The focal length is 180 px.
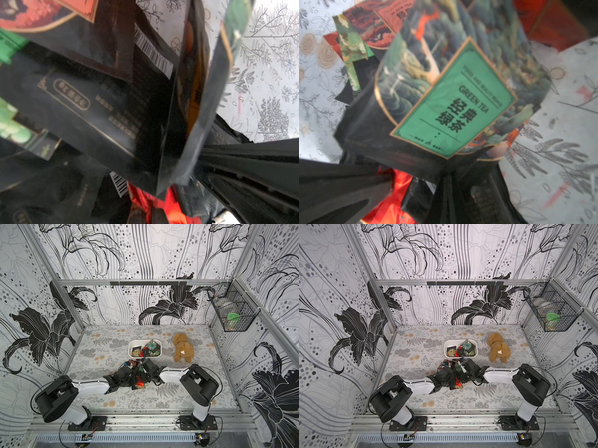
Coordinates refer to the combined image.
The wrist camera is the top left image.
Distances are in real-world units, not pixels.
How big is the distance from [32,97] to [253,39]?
0.201m

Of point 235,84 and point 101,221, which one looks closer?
point 101,221

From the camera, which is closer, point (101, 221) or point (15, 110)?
point (15, 110)

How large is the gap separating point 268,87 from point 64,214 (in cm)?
21.3

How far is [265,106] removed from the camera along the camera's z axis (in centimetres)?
18.8

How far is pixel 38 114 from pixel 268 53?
225mm

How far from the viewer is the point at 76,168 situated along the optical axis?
0.083 metres

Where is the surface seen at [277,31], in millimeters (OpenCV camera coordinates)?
(147, -86, 208)

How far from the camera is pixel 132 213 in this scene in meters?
0.087

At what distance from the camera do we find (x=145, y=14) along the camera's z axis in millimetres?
117

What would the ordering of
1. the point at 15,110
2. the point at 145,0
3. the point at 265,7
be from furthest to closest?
the point at 265,7 > the point at 145,0 > the point at 15,110

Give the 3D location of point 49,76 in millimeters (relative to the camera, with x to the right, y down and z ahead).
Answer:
(-37, -12, 66)

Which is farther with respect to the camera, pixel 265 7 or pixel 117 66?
pixel 265 7

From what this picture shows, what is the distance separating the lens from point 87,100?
0.071m

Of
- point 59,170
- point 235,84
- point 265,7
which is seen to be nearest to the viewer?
point 59,170

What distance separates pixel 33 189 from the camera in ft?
0.242

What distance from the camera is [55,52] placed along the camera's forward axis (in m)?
0.067

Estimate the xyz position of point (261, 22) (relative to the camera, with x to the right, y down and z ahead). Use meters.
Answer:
(0.117, -0.088, 0.191)

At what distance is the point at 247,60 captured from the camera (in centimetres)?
17.6

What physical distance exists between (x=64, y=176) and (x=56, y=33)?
58 millimetres

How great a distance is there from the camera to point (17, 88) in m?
0.059

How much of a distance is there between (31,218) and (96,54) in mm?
72

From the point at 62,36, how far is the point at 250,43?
17.7 centimetres
